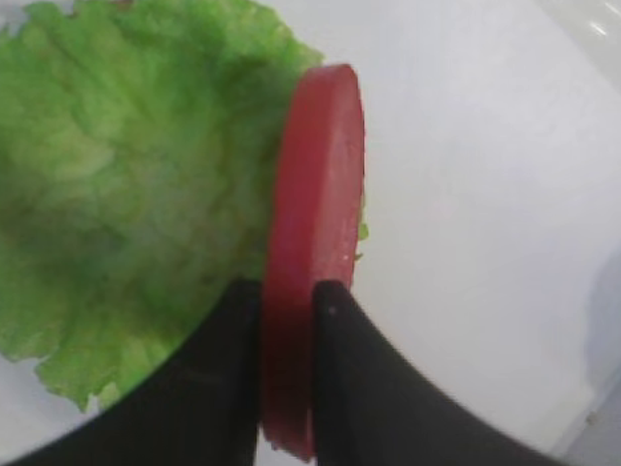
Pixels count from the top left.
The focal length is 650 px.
> What's farther from the viewpoint: the surface at (x=519, y=63) or the red tomato slice at pixel (x=314, y=231)?
A) the surface at (x=519, y=63)
B) the red tomato slice at pixel (x=314, y=231)
A) the surface at (x=519, y=63)
> Camera distance of the surface at (x=424, y=183)?
A) 20.0 cm
B) 41.7 cm
A) 20.0 cm
> Does the gap between the lens and the surface at (x=229, y=119) exceed 40 cm?
A) Yes
B) No
B) No
> depth of the surface at (x=189, y=264)
A) 17.9 cm
B) 9.5 cm
A) 17.9 cm
> depth of the surface at (x=65, y=352)
A) 62.3 cm
B) 9.7 cm
C) 33.5 cm
D) 18.0 cm
D) 18.0 cm
> I'm wondering how far the red tomato slice at pixel (x=314, y=231) is from the surface at (x=424, y=183).
A) 10.2 cm
B) 3.9 cm
C) 6.3 cm
A) 10.2 cm
> What's the distance to the surface at (x=32, y=426) from the camera position?
A) 40.2 cm
B) 20.4 cm
C) 10.4 cm
B) 20.4 cm
